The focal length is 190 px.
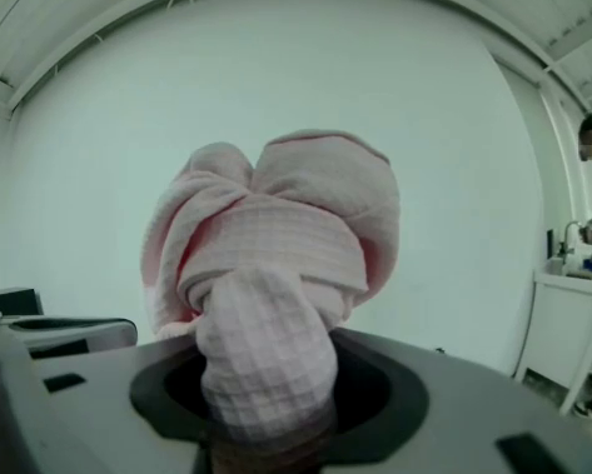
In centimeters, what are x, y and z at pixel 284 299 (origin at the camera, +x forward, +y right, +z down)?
(7.5, -0.4, 2.6)

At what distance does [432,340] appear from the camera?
58.9 centimetres

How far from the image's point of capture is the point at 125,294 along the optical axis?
1.848 feet

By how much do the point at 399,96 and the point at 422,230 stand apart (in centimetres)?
52.3

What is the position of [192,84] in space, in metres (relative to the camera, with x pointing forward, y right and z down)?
(0.559, -0.410, -0.617)

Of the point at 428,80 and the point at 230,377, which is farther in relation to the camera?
the point at 428,80

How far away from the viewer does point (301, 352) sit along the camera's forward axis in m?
0.070

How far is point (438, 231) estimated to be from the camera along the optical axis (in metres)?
0.600

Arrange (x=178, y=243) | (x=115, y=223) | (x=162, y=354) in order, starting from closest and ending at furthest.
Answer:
(x=162, y=354), (x=178, y=243), (x=115, y=223)

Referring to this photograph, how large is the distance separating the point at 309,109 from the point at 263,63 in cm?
29.3

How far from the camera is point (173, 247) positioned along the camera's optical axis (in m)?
0.094

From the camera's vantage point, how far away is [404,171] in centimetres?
59.2

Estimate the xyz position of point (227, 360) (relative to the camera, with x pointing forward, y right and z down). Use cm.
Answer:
(6.4, -2.6, 4.9)

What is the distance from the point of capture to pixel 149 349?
0.194 feet

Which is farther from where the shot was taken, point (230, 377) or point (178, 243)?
point (178, 243)

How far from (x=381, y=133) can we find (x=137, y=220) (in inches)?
37.37

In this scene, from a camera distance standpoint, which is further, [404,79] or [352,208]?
[404,79]

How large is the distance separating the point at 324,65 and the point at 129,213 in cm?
95.4

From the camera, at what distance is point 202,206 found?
9.4 centimetres

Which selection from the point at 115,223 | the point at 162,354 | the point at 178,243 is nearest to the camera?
the point at 162,354

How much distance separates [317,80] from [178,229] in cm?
76.7

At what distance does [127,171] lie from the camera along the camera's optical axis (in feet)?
1.831

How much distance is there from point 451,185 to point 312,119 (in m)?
0.575
